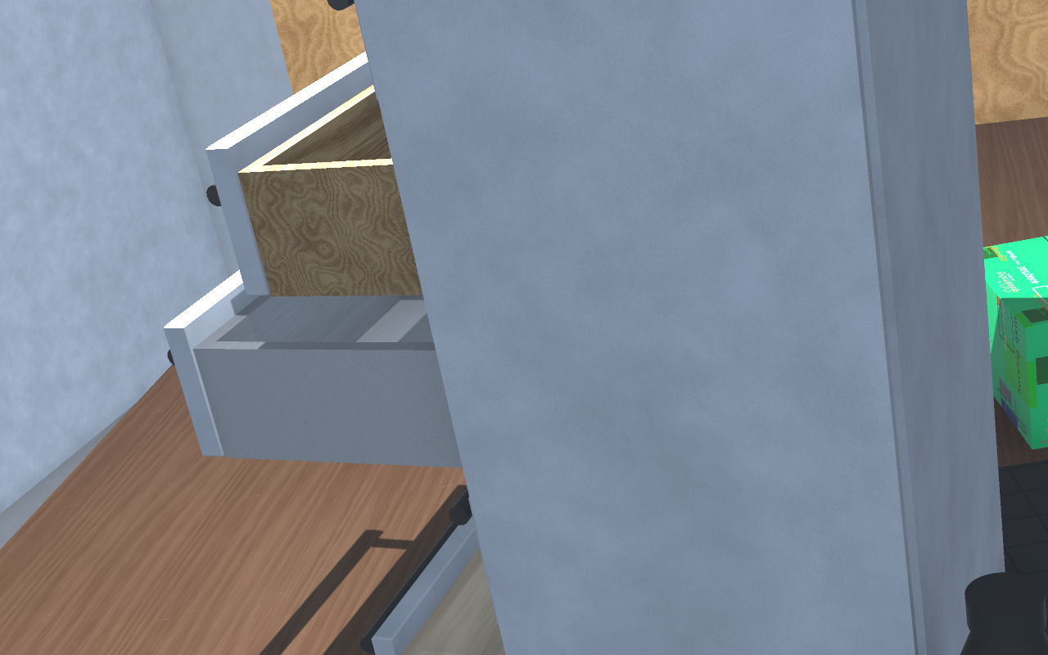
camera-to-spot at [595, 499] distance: 0.64 m
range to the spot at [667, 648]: 0.66 m
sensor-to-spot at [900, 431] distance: 0.58 m
